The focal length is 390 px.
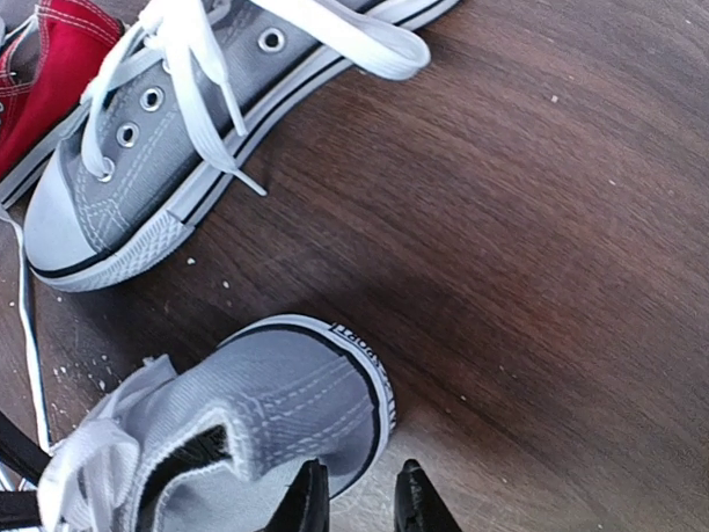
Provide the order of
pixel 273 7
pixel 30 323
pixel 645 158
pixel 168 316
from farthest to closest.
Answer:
pixel 30 323
pixel 168 316
pixel 645 158
pixel 273 7

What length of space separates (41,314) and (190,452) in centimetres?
18.4

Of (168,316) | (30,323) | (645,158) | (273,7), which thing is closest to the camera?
(273,7)

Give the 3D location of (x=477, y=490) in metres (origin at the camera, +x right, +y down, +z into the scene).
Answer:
(0.045, 0.082, 0.123)

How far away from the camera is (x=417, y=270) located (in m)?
0.14

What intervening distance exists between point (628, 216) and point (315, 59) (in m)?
0.13

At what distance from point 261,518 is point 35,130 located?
227mm

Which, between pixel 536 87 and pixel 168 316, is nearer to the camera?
pixel 536 87

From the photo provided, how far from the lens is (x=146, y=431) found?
9.8 cm

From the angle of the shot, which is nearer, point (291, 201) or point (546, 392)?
point (546, 392)

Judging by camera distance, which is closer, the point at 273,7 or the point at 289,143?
the point at 273,7

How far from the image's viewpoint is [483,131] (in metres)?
0.13

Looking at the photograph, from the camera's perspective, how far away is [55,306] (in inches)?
7.45

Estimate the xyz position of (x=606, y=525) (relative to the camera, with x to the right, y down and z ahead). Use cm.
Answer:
(9.8, 10.1, 10.7)

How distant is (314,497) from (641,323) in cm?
12.0

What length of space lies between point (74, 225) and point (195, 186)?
5.4 centimetres

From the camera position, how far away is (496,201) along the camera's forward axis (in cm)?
13.0

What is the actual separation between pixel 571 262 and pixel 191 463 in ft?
0.45

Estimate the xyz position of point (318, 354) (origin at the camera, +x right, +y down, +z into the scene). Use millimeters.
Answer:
(-12, 28, 124)

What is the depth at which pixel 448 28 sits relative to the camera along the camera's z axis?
13.9 centimetres

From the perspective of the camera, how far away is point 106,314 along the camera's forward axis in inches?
6.88

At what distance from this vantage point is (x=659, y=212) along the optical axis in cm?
11.3

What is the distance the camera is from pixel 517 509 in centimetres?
11.8
